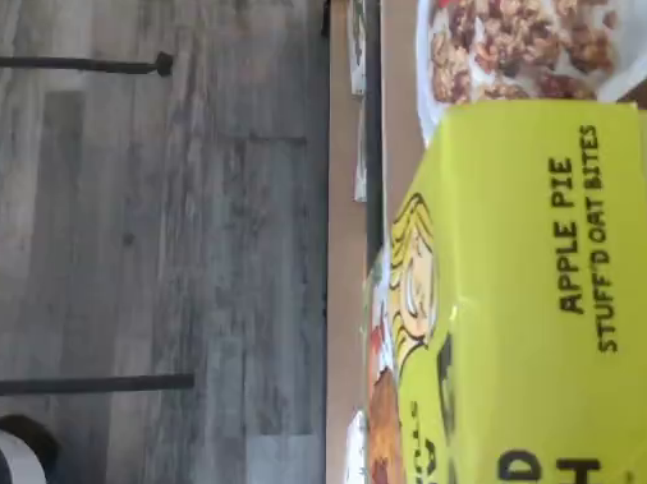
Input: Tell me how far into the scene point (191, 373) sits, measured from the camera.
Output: about 1.005 m
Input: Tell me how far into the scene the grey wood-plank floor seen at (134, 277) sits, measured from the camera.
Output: about 1.045 m
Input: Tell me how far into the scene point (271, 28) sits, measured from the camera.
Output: about 1.178 m
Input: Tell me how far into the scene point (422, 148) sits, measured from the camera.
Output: about 0.327 m
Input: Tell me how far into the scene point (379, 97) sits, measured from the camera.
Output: about 0.348 m
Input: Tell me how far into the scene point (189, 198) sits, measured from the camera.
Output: about 1.084 m
